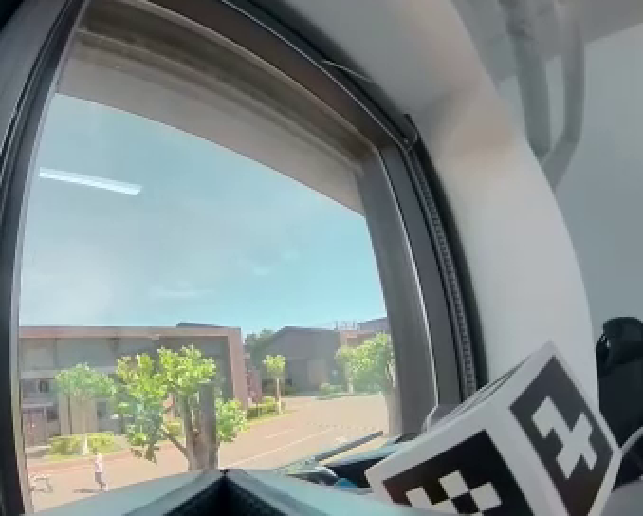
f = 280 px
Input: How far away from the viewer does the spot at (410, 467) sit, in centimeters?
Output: ~9.5 cm
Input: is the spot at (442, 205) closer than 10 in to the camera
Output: No
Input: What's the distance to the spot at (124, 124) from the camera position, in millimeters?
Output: ~388 mm
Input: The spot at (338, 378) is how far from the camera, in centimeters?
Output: ~61.2 cm
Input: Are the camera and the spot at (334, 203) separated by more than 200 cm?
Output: No
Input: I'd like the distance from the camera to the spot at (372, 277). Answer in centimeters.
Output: ~80.9 cm
